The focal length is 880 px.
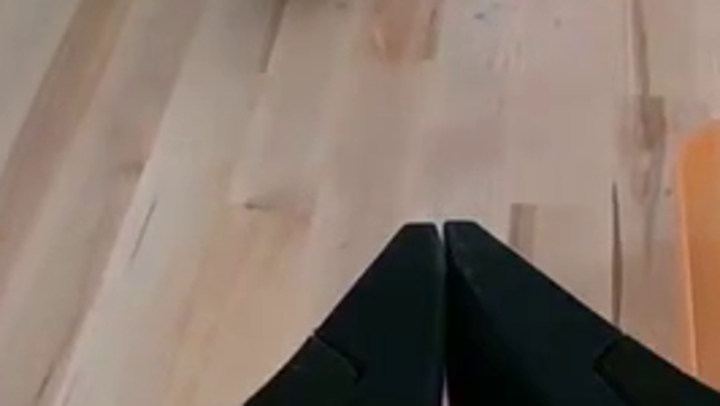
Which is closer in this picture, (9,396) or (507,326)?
(507,326)

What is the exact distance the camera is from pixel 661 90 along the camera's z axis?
0.409 m

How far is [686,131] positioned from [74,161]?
11.52 inches

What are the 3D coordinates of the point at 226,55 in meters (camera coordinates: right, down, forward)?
(-0.070, -0.079, 0.462)

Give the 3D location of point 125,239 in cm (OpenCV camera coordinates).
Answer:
(-10.7, 1.6, 40.9)

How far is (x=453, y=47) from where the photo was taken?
0.443 metres

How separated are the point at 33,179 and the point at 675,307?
302 millimetres

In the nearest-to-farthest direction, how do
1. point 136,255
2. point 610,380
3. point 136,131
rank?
point 610,380 < point 136,255 < point 136,131

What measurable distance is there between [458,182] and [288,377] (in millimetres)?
334

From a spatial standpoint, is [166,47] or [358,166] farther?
[166,47]

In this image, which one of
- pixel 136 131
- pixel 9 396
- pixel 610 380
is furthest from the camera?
pixel 136 131

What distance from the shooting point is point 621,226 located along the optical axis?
375mm

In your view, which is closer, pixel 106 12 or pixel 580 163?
pixel 580 163

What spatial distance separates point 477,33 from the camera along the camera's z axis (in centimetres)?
44.5

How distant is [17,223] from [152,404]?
122 millimetres

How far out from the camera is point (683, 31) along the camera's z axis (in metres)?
0.427

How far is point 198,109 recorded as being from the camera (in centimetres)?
44.5

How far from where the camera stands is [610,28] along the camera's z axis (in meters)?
0.435

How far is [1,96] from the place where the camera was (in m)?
0.471

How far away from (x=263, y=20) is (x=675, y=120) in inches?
8.62

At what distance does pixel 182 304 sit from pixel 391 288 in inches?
12.25

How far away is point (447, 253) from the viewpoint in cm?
9.8

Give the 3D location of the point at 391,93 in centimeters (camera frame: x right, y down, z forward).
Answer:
(1.6, -5.5, 43.2)
